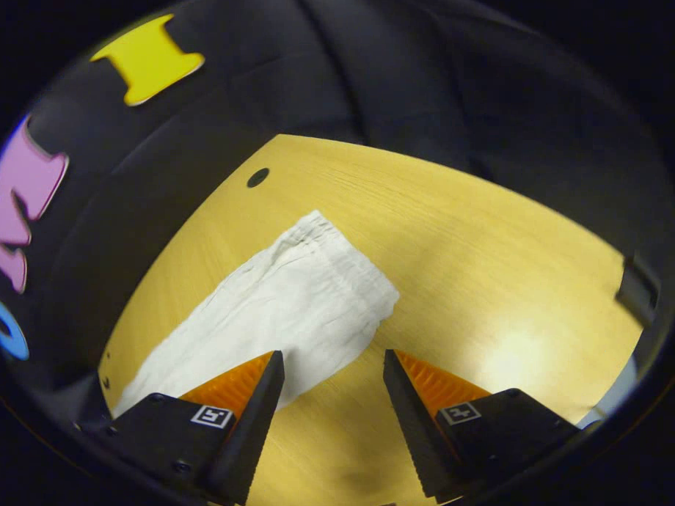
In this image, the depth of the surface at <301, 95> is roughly 50 cm.
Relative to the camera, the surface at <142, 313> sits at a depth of 37 cm.
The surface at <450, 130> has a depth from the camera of 50 cm.
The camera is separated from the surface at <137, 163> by 33 cm.
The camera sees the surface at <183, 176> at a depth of 45 cm.
